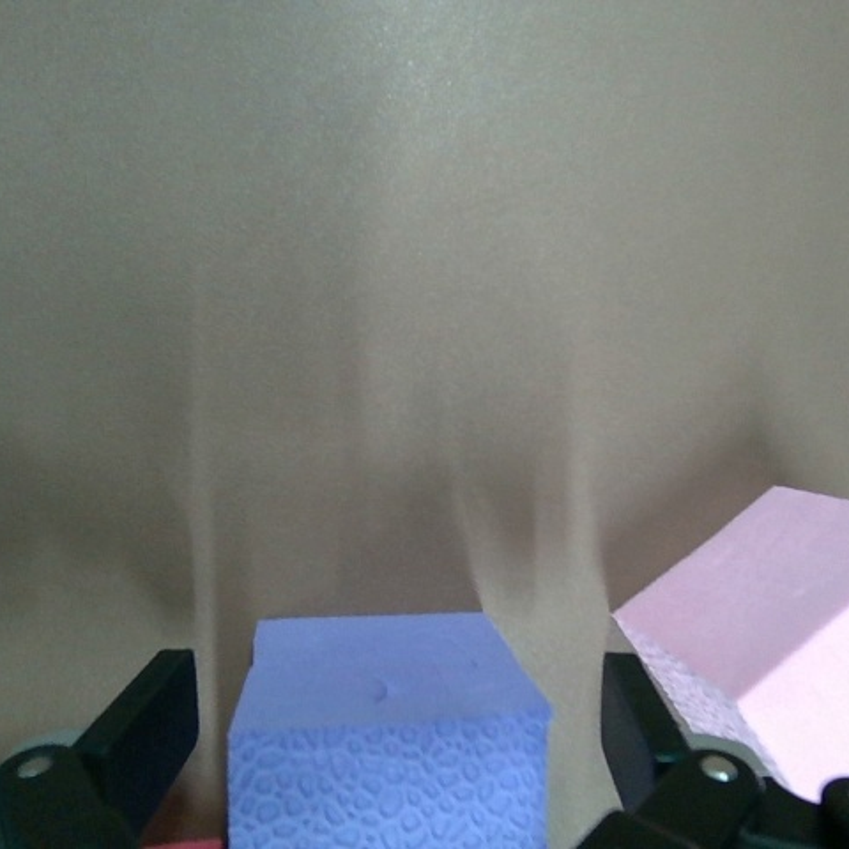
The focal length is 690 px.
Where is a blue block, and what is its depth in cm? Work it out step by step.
Position in the image: (388, 733)
Edge pixels: (230, 731), (547, 731)
Span in the image = 547 - 230 = 317 px
Actual span ~ 5.6 cm
Distance from the camera = focal length * actual span / span in the image = 690 * 5.6 / 317 = 12.2 cm
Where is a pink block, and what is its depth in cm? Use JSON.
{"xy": [828, 635], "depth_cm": 13.9}
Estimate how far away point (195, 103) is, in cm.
16.7
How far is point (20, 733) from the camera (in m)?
0.168
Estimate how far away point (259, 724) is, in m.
0.118
